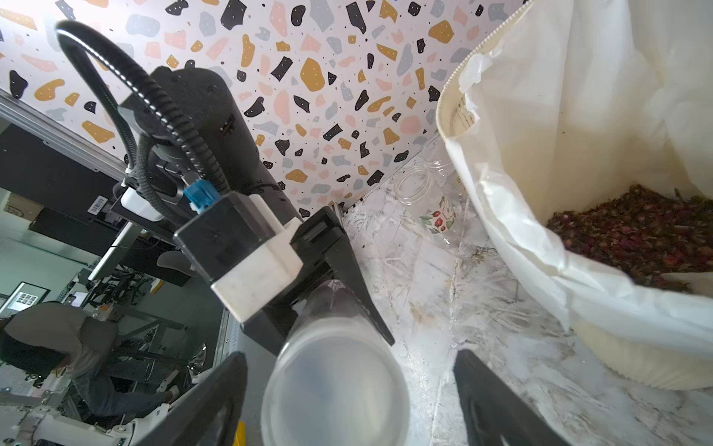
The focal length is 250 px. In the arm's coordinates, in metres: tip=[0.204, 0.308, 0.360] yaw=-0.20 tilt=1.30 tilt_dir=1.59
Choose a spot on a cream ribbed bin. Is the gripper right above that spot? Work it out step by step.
Cream ribbed bin: at (636, 370)
Spot straight below the gripper: (529, 442)
Error right in the picture ≈ 0.121 m
Error up in the picture ≈ 0.043 m
Picture right, in the arm's axes = (cos(yaw), sin(yaw)) = (cos(-0.20), sin(-0.20)) = (0.980, -0.199)
Picture up, in the arm's axes = (-sin(yaw), cos(yaw)) = (0.199, 0.980)
Move = error right * picture right + error up * picture up = 0.121 * (0.980, -0.199) + 0.043 * (0.199, 0.980) = (0.127, 0.018) m
Goal = tip + move = (0.204, 0.308) + (0.127, 0.018) = (0.331, 0.326) m
Length of the move = sqrt(0.127^2 + 0.018^2) = 0.128 m
Lined up (within 0.02 m)? 0.128 >= 0.02, so no
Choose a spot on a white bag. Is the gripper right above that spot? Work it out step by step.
White bag: at (540, 135)
Spot straight below the gripper: (529, 442)
Error right in the picture ≈ 0.140 m
Error up in the picture ≈ 0.219 m
Picture right, in the arm's axes = (cos(yaw), sin(yaw)) = (cos(-0.20), sin(-0.20)) = (0.980, -0.199)
Picture up, in the arm's axes = (-sin(yaw), cos(yaw)) = (0.199, 0.980)
Move = error right * picture right + error up * picture up = 0.140 * (0.980, -0.199) + 0.219 * (0.199, 0.980) = (0.181, 0.187) m
Goal = tip + move = (0.204, 0.308) + (0.181, 0.187) = (0.385, 0.495) m
Length of the move = sqrt(0.181^2 + 0.187^2) = 0.260 m
Lined up (within 0.02 m)? 0.260 >= 0.02, so no
